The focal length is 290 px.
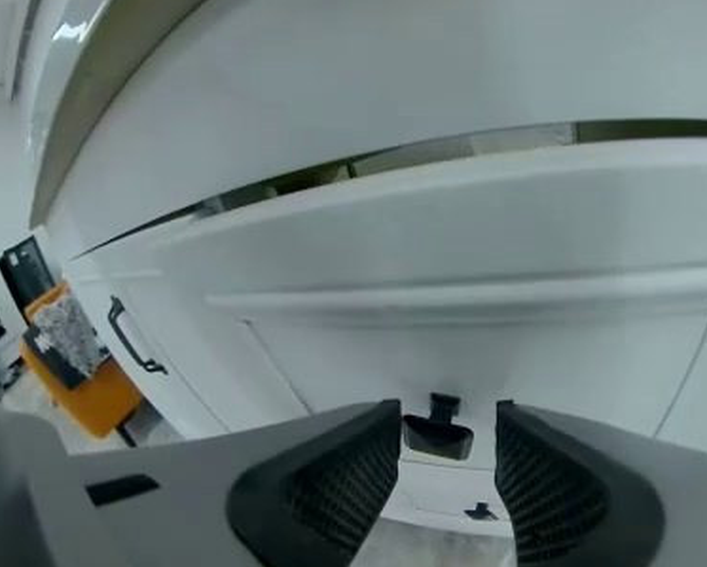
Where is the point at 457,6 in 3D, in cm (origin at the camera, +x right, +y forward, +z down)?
(2.3, 5.6, -7.9)

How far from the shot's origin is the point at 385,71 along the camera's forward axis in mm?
78

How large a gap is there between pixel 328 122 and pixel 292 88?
20 mm

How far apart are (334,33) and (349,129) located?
34 mm

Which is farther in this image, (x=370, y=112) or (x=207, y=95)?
(x=207, y=95)

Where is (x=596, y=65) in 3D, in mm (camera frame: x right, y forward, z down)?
(61, 45, -61)

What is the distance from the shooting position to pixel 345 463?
7.9 centimetres

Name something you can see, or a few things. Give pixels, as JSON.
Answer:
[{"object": "small black handle", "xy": [440, 437]}]

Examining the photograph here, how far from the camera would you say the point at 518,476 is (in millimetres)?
80

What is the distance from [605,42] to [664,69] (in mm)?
19

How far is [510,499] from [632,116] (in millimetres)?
143

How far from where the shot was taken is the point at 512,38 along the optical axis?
0.054m

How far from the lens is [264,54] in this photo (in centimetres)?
9.4

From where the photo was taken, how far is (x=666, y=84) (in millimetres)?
35

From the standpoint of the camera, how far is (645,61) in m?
0.036

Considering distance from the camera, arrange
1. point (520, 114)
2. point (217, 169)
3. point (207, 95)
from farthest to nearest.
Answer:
1. point (217, 169)
2. point (207, 95)
3. point (520, 114)

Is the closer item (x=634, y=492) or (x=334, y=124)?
(x=634, y=492)

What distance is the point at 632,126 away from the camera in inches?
1.93
